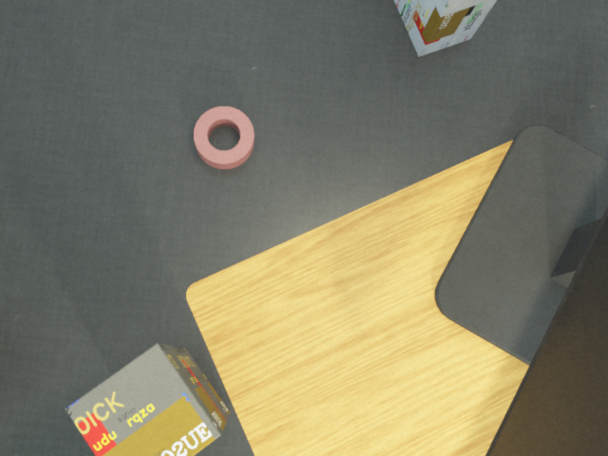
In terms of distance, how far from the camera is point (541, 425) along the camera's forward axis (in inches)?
19.22

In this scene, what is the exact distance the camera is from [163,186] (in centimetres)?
67.1

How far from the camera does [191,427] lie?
17.36 inches

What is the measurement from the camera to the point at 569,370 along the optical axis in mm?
495

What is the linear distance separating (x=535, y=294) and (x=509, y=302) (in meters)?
0.026

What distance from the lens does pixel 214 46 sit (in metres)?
0.702

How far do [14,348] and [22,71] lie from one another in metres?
0.271

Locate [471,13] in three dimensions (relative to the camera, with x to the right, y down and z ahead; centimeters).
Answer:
(15.7, -20.1, 65.5)

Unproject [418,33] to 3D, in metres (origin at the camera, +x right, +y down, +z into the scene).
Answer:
(0.114, -0.194, 0.695)

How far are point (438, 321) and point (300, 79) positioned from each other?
27.6cm

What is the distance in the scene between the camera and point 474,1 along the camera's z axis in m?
0.628

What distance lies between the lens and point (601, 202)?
69.0 cm

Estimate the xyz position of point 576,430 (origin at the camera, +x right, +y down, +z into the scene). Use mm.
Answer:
(170, 127, 439)

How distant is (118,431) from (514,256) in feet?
1.345

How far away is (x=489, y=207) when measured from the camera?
0.680 metres

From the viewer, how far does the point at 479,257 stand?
670 mm

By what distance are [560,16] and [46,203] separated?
56.0 centimetres
